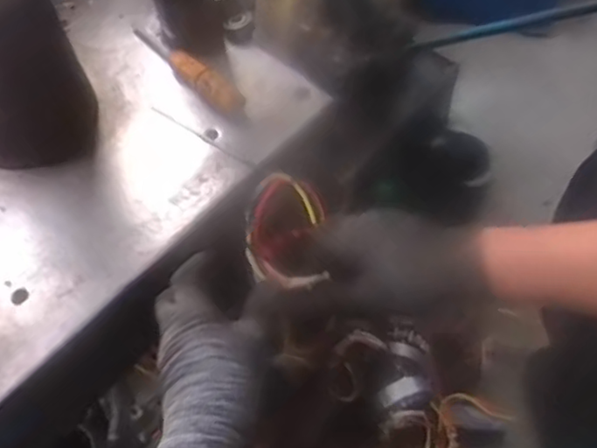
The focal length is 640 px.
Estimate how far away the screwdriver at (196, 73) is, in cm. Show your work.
Edges: (139, 27), (241, 116)
Real span parallel to the image plane ~ 14.7 cm
Span in pixels = sqrt((241 - 139)**2 + (116 - 27)**2) = 135 px
Depth = focal length * real span / span in pixels = 640 * 14.7 / 135 = 69.7 cm
